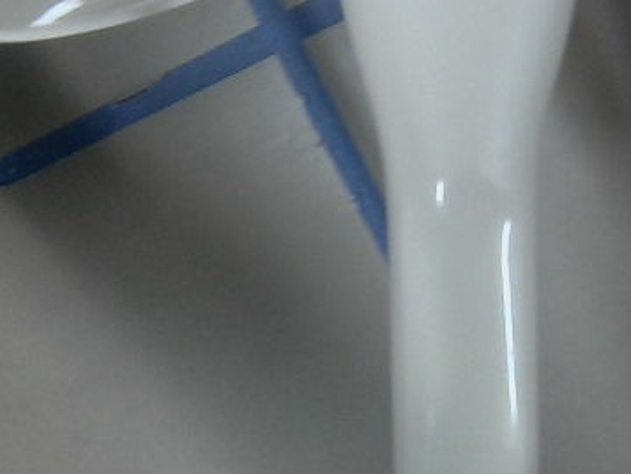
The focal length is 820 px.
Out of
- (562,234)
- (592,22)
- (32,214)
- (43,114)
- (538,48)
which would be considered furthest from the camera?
(32,214)

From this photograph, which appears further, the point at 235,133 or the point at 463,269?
the point at 235,133

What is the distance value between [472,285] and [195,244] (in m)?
0.19

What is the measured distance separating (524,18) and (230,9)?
15.0 centimetres

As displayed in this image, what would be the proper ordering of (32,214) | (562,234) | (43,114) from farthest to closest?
(32,214) → (43,114) → (562,234)

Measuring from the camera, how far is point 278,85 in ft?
0.86

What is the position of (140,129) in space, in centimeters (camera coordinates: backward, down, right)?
(-28.1, -3.6, -5.8)

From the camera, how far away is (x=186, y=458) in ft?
1.15

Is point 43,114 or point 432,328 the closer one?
point 432,328

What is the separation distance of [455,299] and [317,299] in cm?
17.5

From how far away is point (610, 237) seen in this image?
259mm

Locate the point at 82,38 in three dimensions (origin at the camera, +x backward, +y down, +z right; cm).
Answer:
(-27.1, -6.3, -7.4)

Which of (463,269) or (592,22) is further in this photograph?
(592,22)

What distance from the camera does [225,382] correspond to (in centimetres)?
32.6

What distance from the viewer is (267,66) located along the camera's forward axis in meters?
0.26

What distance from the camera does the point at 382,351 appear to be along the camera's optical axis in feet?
0.99

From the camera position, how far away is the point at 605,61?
9.19 inches

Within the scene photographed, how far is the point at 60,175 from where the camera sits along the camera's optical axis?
0.974 feet

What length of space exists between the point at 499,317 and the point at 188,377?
224 mm

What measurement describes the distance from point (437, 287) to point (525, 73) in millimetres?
35

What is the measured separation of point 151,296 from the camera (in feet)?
1.03

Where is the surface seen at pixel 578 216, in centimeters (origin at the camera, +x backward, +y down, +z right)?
(-25.8, -0.7, 8.5)

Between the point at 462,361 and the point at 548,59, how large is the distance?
0.158 feet
